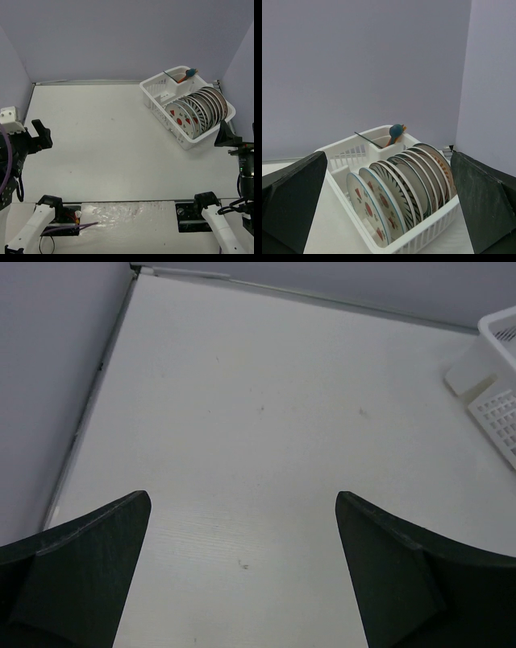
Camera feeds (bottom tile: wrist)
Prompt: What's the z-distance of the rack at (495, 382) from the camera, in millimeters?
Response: About 534 mm.

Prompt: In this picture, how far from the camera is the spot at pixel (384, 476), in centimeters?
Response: About 54.4 cm.

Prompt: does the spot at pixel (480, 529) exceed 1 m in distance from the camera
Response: No.

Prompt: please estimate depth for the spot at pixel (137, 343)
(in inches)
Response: About 23.2 in.

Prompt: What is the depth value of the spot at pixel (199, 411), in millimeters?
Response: About 552 mm.

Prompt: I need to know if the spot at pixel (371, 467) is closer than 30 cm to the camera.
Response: No.

